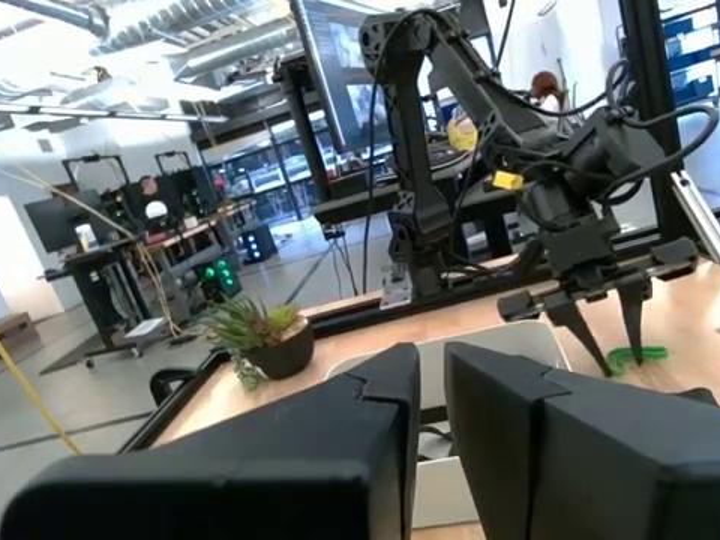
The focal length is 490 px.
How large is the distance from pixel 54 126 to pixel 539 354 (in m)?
5.298

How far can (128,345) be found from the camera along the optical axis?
12.658ft

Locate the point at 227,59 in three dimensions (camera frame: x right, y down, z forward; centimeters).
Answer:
(-125.2, -199.9, 466.2)

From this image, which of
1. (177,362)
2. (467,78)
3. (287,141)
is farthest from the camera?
(287,141)

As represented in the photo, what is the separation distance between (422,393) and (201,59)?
16.238 feet

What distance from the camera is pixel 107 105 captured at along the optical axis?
4.648m

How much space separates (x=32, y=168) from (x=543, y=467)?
18.548 ft

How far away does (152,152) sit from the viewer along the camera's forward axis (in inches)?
186.14

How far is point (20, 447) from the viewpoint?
2.853 meters

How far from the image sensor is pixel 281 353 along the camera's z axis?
639mm

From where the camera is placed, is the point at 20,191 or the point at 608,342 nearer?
the point at 608,342

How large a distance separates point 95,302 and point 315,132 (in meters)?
3.352

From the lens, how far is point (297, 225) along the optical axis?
15.252ft

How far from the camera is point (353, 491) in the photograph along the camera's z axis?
0.038 m

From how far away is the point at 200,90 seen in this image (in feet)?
15.624

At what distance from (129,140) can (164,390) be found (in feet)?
14.977

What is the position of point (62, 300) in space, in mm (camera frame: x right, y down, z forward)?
(-2846, 295, 4742)

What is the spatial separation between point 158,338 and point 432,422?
3926mm

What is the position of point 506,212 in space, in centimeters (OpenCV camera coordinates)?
(36.6, -14.4, 119.7)

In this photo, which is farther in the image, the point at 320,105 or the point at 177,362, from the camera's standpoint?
the point at 177,362

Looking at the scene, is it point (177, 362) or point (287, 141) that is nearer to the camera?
point (177, 362)

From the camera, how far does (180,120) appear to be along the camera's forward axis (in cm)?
472.8

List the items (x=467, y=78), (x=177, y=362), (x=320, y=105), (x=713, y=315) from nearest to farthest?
(x=713, y=315), (x=467, y=78), (x=320, y=105), (x=177, y=362)
